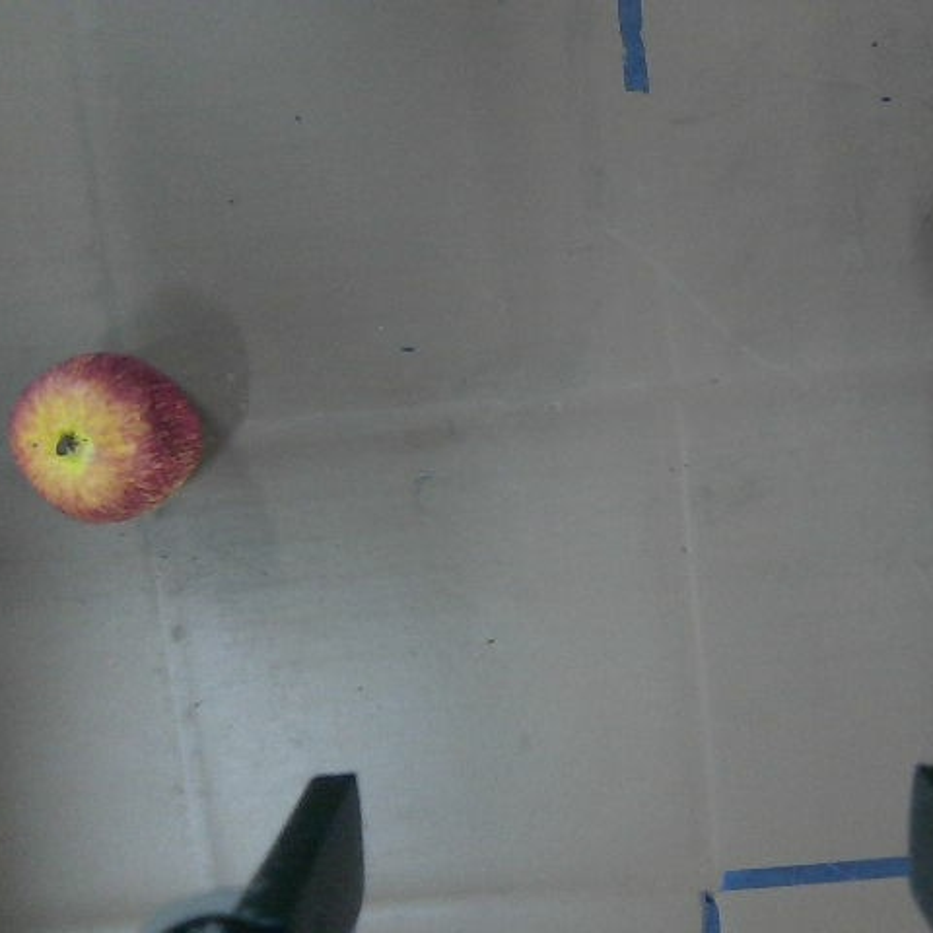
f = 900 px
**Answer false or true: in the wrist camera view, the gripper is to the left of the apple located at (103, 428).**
false

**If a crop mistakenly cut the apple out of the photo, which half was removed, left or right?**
left

